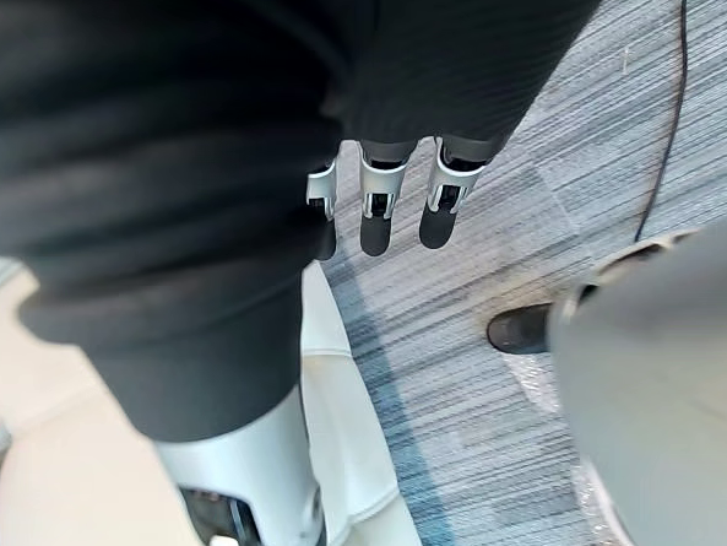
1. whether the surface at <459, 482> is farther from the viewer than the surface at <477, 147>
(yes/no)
yes
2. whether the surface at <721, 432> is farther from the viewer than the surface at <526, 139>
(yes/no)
no
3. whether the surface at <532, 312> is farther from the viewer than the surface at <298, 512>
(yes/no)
yes
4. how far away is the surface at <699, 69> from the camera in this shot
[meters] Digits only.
0.535
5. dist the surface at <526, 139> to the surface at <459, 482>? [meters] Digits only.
0.536
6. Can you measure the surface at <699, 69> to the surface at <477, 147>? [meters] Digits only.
0.646
